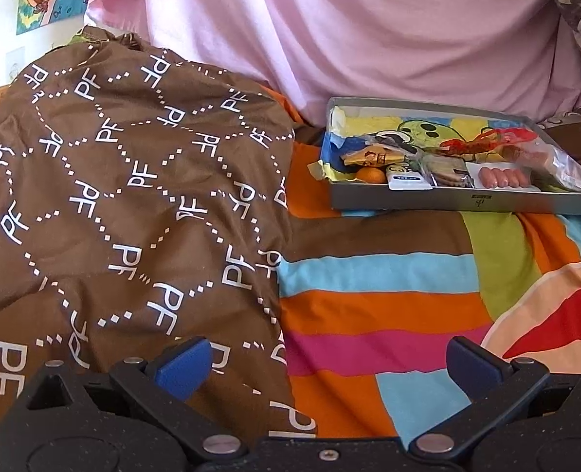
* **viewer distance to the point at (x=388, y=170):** 14.9 in.
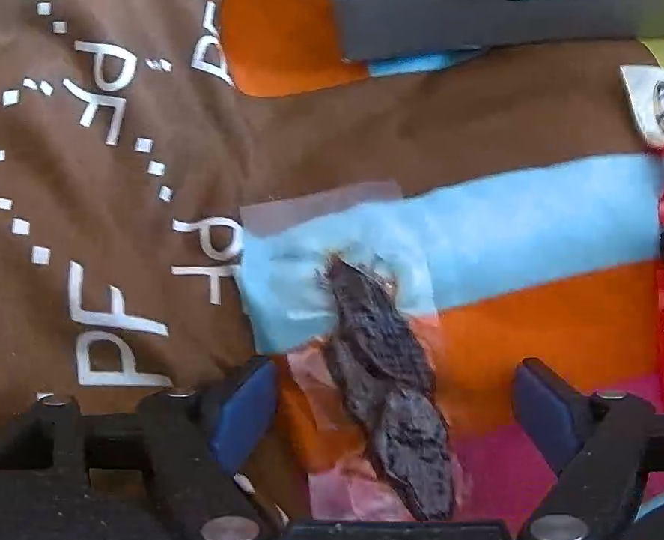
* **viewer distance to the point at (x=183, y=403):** 4.1 in.
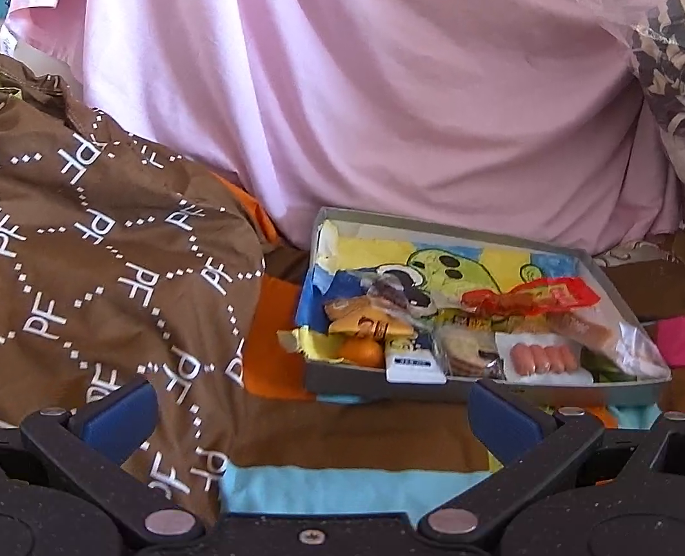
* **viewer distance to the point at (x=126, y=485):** 2.6 in.
